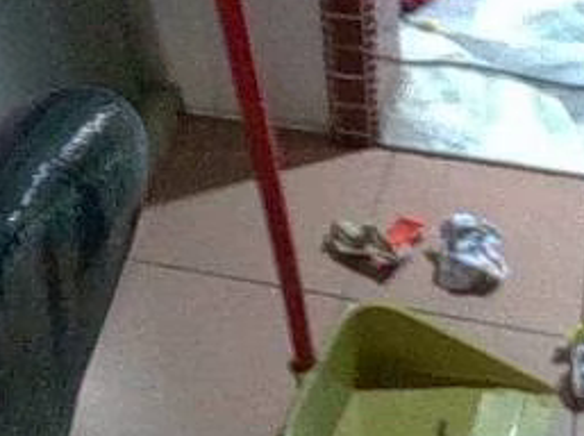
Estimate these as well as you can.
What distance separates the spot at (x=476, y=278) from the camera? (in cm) 116.5 cm
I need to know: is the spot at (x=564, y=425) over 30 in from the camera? Yes
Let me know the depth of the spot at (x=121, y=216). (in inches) 3.8 in
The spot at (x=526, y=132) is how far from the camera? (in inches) 53.6 in
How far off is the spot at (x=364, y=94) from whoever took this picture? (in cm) 131.1 cm
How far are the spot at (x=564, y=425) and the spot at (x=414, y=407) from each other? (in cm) 16.6 cm
